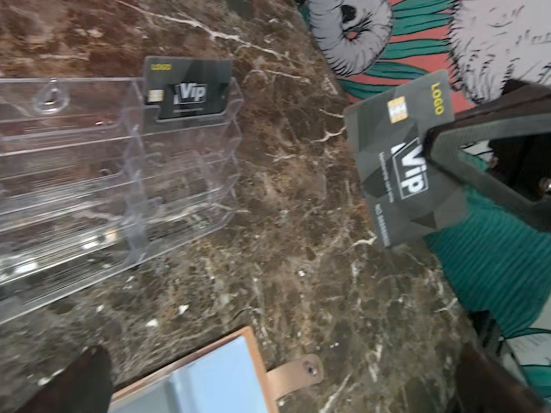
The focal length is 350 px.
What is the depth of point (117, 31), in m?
0.39
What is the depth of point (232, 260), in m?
0.35
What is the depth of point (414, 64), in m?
0.69
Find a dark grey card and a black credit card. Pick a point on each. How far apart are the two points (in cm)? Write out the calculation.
Dark grey card: at (413, 197), depth: about 19.2 cm
Black credit card: at (186, 84), depth: about 28.5 cm
Offset across the image: about 16.7 cm
Depth offset = 28.5 - 19.2 = 9.3 cm
Distance = sqrt(offset across the image^2 + depth offset^2) = sqrt(16.7^2 + 9.3^2) = 19.1 cm
